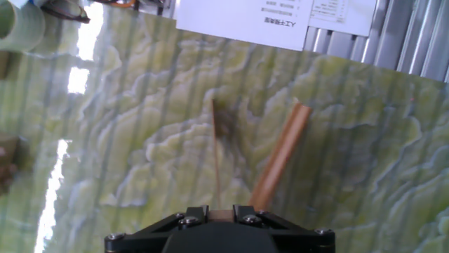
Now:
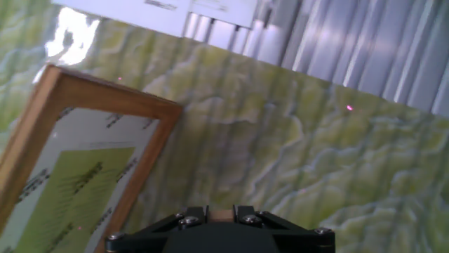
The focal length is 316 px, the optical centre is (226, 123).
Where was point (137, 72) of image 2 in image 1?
[260, 86]
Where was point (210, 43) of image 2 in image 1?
[329, 53]
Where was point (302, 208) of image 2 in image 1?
[422, 201]
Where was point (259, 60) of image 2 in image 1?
[377, 66]
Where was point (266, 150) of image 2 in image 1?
[387, 150]
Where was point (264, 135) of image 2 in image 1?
[384, 137]
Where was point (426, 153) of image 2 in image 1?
out of view
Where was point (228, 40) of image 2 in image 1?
[346, 49]
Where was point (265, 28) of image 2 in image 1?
[380, 36]
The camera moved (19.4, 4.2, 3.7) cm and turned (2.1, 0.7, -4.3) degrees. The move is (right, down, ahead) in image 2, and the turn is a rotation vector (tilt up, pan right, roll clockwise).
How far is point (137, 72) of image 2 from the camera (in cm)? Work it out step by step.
In image 1: (260, 86)
Lens distortion: small
Without the rotation = (260, 86) rotated by (-2.1, -0.7, 4.3) degrees = (258, 100)
Parallax in x = 258 − 137 = 121 px
Pixels from centre = 258 − 226 = 32 px
Depth = (focal length × move right − pixels from centre × move ahead) ÷ parallax = (316 × 19.4 − 32 × 3.7) ÷ 121 = (6130.4 − 118.4) ÷ 121 = 6012 ÷ 121 = 49.7 cm
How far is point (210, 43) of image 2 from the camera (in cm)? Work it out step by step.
In image 1: (329, 53)
Lens distortion: small
Without the rotation = (329, 53) rotated by (-2.1, -0.7, 4.3) degrees = (329, 73)
Parallax in x = 329 − 210 = 119 px
Pixels from centre = 329 − 226 = 103 px
Depth = (focal length × move right − pixels from centre × move ahead) ÷ parallax = (316 × 19.4 − 103 × 3.7) ÷ 119 = (6130.4 − 381.1) ÷ 119 = 5749.3 ÷ 119 = 48.3 cm
